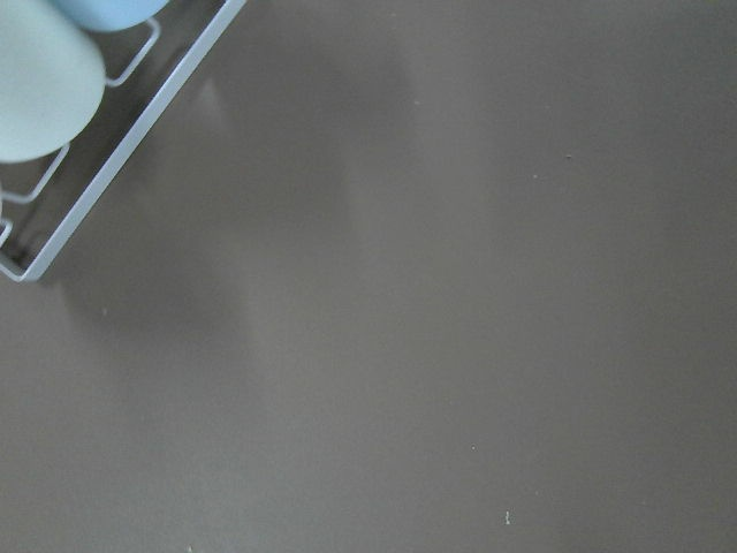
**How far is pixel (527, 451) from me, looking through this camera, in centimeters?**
roughly 30.4 cm

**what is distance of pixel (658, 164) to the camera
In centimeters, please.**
roughly 29.8 cm

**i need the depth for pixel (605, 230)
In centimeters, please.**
roughly 30.0 cm

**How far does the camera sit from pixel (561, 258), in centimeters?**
roughly 30.2 cm

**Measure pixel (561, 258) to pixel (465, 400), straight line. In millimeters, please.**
roughly 97 mm

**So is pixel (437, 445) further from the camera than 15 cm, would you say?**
yes

